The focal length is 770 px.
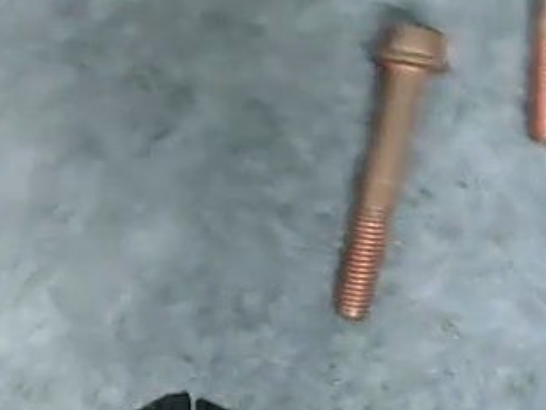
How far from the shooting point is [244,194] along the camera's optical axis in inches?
8.18

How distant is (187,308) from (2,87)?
0.254ft

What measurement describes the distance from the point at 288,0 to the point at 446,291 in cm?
8.8

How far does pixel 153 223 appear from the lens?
20.8 centimetres

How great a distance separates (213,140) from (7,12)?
0.210 ft

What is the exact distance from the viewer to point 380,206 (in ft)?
0.653

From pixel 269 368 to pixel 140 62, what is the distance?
9.0cm

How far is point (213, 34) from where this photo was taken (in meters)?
0.208

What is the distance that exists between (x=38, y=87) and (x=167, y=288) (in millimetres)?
64

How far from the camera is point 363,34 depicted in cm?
20.8

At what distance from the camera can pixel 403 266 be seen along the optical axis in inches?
8.21

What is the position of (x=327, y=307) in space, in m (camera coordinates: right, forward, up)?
(0.015, 0.208, -0.028)

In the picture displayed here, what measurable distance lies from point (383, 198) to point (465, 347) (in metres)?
0.048

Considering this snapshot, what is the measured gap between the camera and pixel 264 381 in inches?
8.20

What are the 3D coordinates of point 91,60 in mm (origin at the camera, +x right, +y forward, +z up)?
(-48, 208, 38)

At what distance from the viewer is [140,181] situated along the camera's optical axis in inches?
8.17

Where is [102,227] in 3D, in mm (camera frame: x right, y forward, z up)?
(-46, 207, -6)

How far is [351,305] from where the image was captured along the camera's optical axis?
20.2 cm
